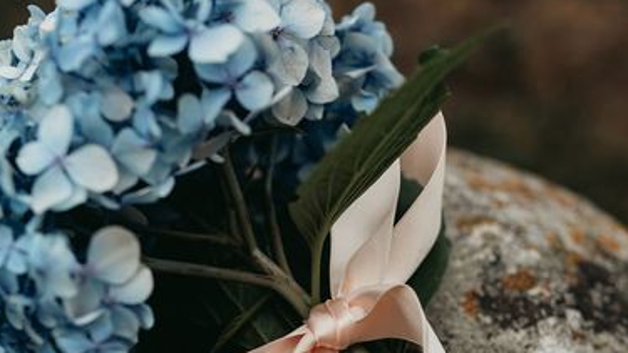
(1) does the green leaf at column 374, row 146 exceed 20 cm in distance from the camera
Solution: yes
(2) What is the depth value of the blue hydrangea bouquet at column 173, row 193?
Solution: 62.2 cm
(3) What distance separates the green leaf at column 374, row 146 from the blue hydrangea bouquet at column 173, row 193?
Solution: 7.8 cm
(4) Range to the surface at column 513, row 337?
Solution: 68.6 cm
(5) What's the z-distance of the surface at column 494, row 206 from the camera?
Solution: 75.7 cm
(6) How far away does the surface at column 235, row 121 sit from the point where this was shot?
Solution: 56.5 cm
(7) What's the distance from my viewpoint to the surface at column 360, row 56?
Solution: 65.0 cm
